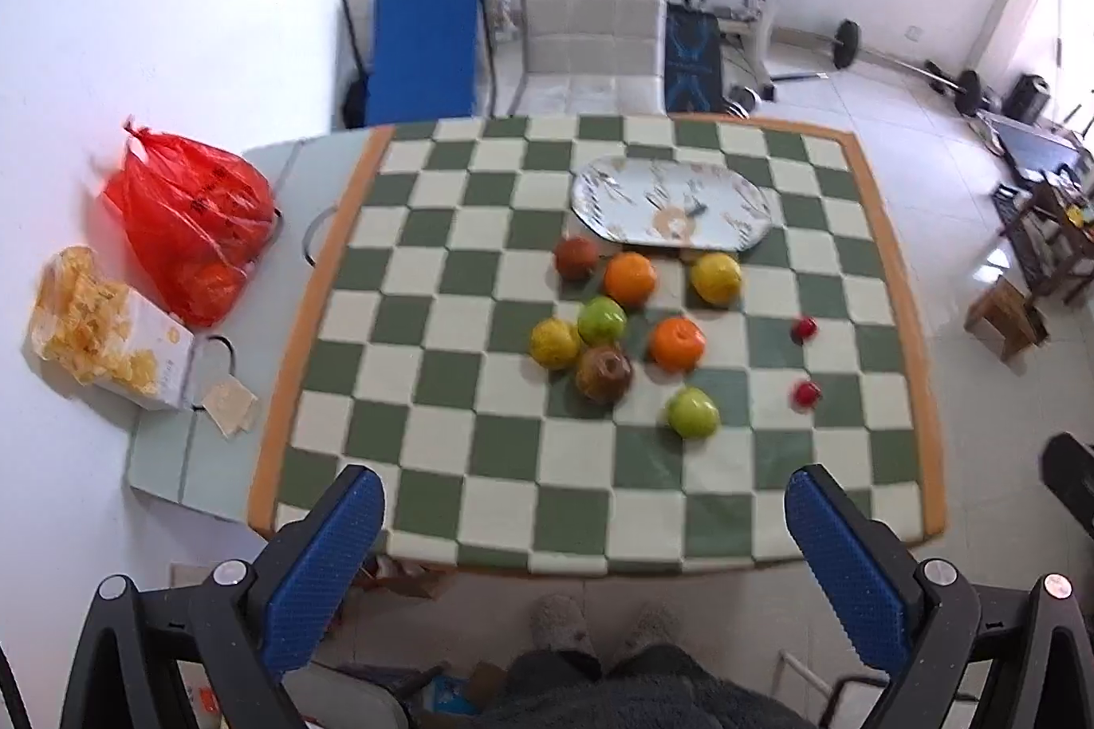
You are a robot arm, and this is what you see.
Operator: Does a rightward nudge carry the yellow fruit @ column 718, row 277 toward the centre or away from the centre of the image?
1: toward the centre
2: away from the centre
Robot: 2
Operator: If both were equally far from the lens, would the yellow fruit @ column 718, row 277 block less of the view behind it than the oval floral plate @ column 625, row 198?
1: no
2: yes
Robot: 2
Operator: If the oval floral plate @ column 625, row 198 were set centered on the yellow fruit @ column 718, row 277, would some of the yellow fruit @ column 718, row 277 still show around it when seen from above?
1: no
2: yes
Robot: 1
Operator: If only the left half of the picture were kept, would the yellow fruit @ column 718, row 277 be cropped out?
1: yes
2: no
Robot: 1
